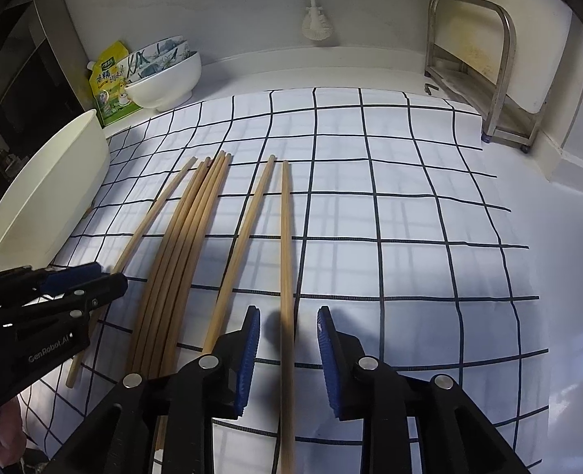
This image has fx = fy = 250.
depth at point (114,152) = 29.6 cm.
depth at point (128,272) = 16.4 cm.
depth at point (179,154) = 24.4 cm.
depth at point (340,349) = 8.3 cm.
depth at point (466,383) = 9.1 cm.
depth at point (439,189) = 16.7 cm.
